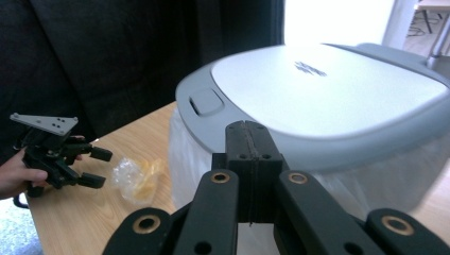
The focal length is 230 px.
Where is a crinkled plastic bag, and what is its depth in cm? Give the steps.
Position in the image: (136, 173)
Opposite edges: (111, 180), (157, 181)
Apparent span = sqrt((157 - 111)**2 + (181 - 180)**2) = 46 px
Actual span ~ 8.9 cm
Distance from the camera = focal length * actual span / apparent span = 230 * 8.9 / 46 = 44.5 cm
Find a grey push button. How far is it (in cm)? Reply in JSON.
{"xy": [205, 101], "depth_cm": 18.1}
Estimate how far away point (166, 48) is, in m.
1.423
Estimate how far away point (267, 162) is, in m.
0.079
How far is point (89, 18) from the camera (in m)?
1.092
